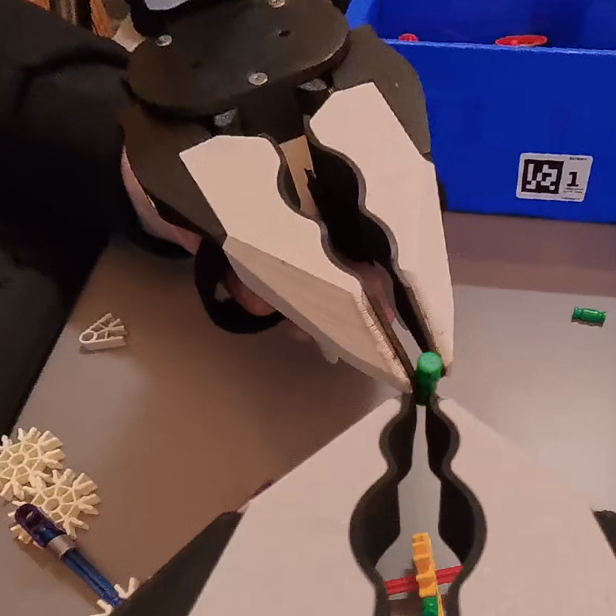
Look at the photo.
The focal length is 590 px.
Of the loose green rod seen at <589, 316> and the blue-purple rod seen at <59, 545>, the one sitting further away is the loose green rod.
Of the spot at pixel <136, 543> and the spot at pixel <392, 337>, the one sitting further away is the spot at pixel <136, 543>.
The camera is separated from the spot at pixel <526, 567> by 0.07 metres.
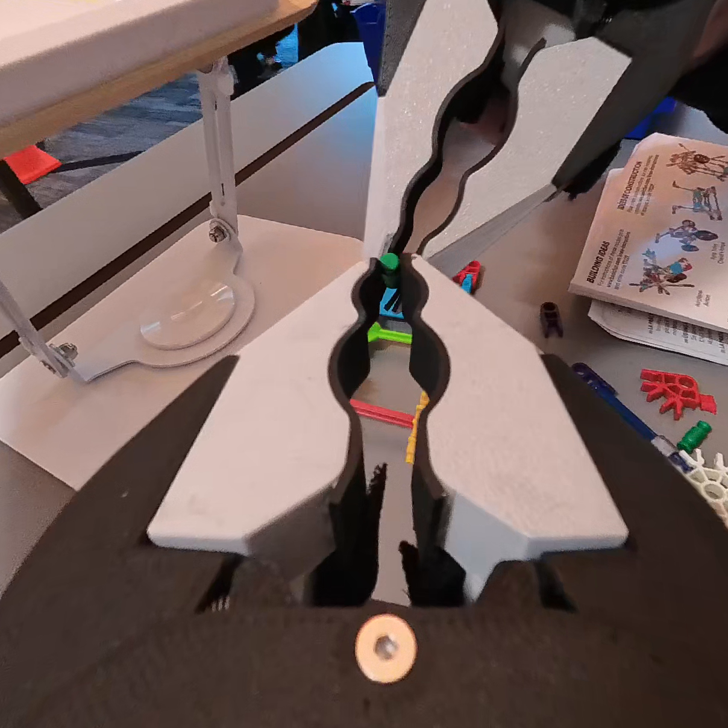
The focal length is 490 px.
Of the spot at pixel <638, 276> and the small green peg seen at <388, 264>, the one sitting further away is the spot at pixel <638, 276>.
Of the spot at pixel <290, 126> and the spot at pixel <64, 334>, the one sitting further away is the spot at pixel <290, 126>.
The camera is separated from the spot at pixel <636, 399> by 0.23 metres.
